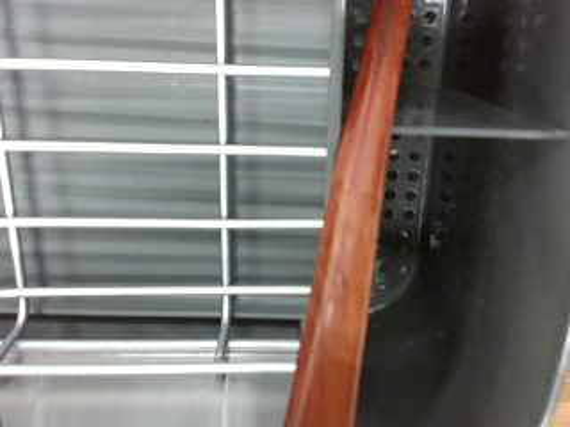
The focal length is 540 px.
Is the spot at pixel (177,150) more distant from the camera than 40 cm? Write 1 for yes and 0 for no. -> 0
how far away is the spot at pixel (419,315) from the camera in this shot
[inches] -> 8.1
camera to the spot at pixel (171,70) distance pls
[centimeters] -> 20.0
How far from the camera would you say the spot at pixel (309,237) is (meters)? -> 0.238
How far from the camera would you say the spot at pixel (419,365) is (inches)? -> 7.4
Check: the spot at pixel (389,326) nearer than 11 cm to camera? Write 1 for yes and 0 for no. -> 0
